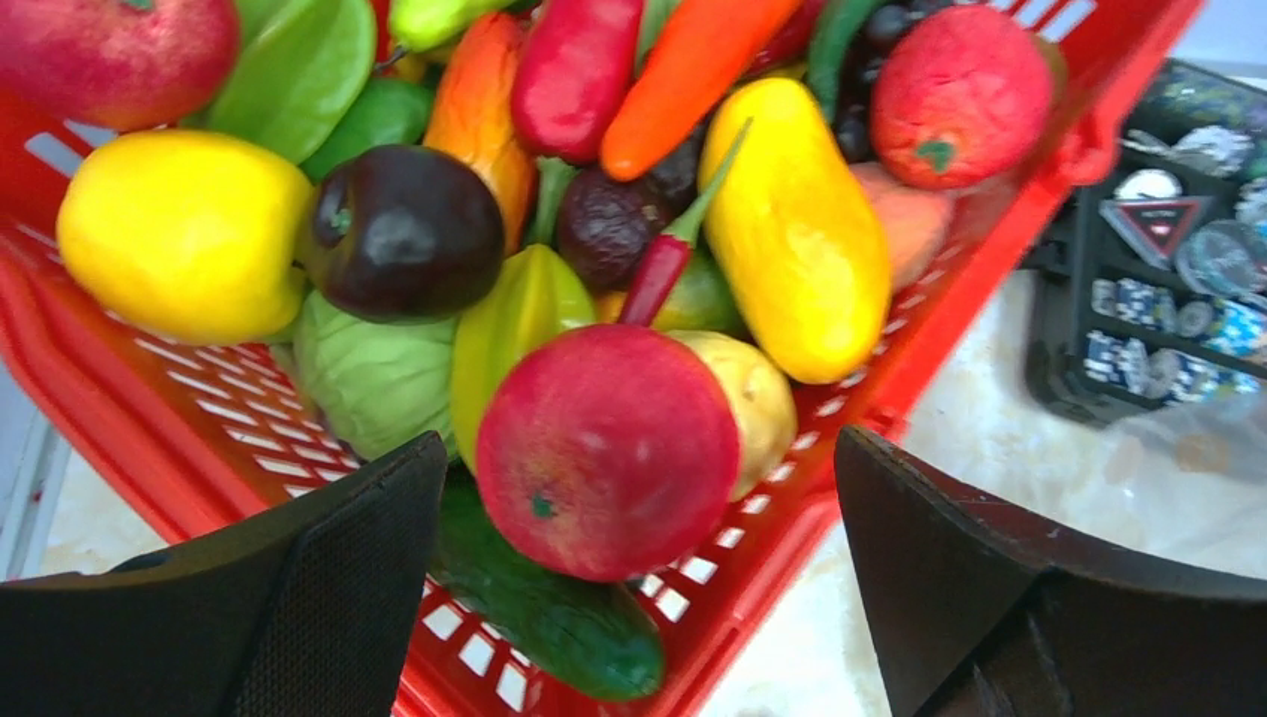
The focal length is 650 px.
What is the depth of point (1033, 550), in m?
0.078
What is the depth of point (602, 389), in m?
0.170
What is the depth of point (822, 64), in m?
0.276
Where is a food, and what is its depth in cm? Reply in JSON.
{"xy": [792, 224], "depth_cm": 22.8}
